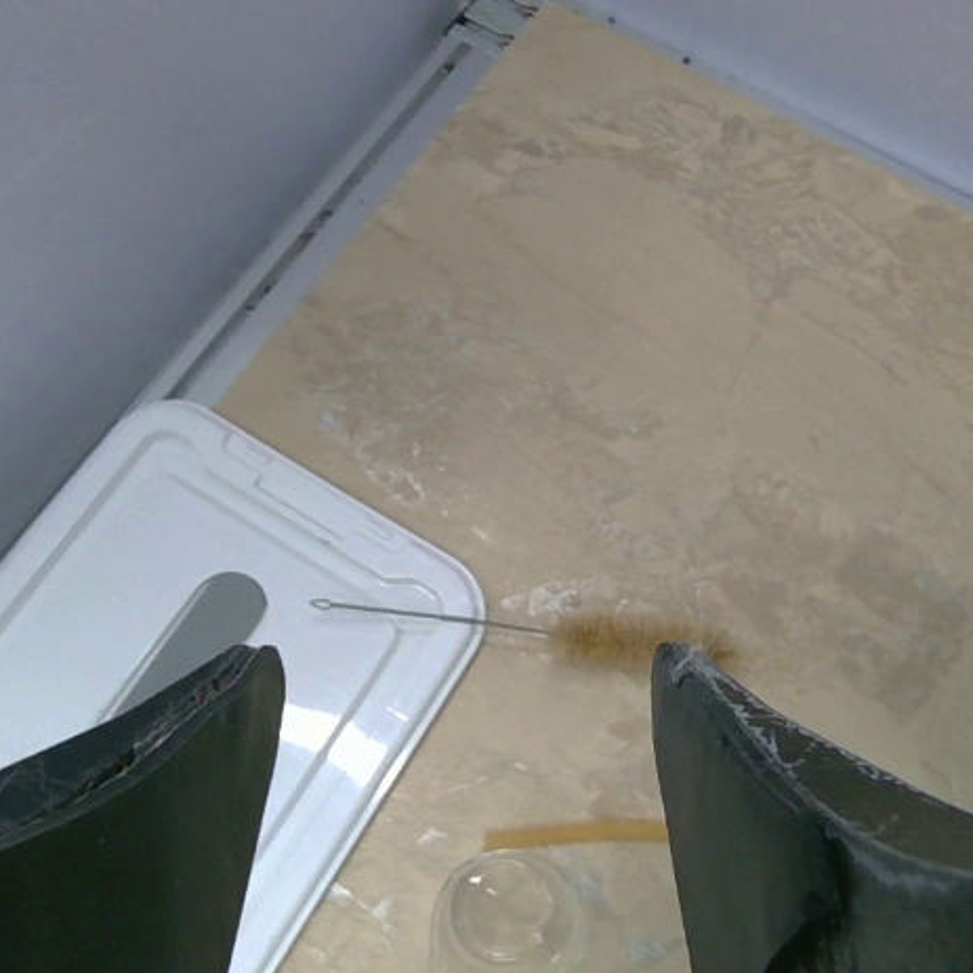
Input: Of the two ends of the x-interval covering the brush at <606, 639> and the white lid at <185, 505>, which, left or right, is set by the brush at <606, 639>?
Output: right
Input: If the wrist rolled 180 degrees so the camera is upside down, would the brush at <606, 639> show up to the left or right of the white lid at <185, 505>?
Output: left
